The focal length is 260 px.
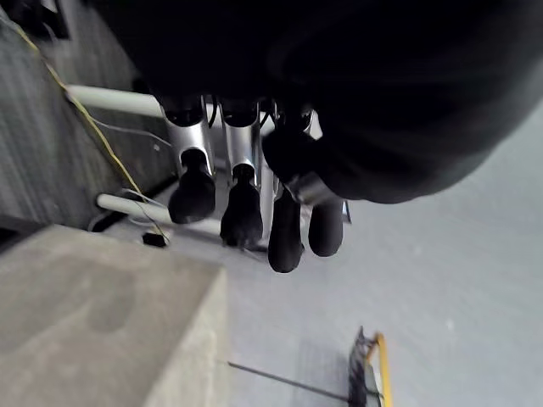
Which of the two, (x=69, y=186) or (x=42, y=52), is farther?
(x=69, y=186)

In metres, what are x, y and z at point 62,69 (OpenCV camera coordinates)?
(-0.637, -0.423, 0.756)

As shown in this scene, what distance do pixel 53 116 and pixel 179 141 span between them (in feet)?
3.06

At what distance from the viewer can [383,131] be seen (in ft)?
0.17

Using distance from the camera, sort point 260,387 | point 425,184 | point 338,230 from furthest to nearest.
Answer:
point 260,387, point 338,230, point 425,184

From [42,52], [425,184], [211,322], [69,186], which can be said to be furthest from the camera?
[69,186]

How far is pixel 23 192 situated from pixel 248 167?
0.91 m

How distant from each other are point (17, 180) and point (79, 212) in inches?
8.50

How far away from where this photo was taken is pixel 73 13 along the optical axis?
74.9 centimetres

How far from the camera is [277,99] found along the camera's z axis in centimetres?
7.8

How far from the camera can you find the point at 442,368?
631 millimetres

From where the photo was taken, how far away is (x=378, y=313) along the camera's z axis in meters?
0.76

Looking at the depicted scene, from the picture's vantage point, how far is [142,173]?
1162 millimetres

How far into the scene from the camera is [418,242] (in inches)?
44.04

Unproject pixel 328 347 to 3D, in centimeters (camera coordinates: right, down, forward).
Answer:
(12.9, 34.1, 65.2)

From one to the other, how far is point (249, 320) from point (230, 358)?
0.360 ft

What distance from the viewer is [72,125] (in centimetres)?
81.8

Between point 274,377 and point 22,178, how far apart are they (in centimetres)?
84.4

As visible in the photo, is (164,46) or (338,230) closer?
(164,46)

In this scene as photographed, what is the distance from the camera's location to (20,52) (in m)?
0.64

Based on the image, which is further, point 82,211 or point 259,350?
point 82,211

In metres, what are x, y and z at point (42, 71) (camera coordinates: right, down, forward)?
(-0.652, -0.392, 0.707)

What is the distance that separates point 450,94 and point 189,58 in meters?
0.06
